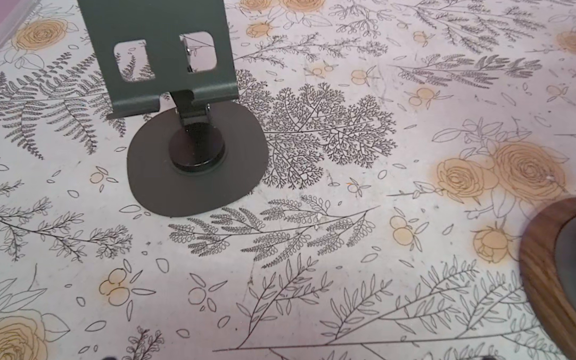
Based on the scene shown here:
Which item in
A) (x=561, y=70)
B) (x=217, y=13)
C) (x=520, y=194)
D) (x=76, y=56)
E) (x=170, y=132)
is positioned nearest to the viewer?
(x=217, y=13)

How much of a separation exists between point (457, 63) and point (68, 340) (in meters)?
0.283

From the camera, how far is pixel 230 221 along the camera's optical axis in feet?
0.636

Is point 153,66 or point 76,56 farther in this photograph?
point 76,56

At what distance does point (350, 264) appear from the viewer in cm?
17.7

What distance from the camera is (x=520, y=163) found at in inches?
8.16

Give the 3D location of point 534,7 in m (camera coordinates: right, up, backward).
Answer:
(0.212, 0.138, -0.297)

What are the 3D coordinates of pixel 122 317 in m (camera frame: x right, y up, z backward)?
(-0.076, -0.058, -0.168)

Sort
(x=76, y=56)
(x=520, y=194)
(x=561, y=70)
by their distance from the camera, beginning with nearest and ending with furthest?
(x=520, y=194) < (x=561, y=70) < (x=76, y=56)

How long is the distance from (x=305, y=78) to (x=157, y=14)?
0.121 metres

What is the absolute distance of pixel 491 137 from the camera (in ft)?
0.721

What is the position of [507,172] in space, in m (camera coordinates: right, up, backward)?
(0.128, 0.004, -0.204)

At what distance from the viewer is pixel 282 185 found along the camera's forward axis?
0.673 ft

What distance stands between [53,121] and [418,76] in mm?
250

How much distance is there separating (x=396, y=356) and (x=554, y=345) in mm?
70

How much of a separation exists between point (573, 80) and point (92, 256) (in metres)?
0.323

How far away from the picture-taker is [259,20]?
0.296 meters

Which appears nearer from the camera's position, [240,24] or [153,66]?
[153,66]

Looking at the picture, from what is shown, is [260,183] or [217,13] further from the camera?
[260,183]

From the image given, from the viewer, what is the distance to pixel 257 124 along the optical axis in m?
0.231

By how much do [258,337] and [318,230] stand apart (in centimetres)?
5.7

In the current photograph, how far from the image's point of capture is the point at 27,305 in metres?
0.173

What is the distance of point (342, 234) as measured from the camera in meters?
0.187
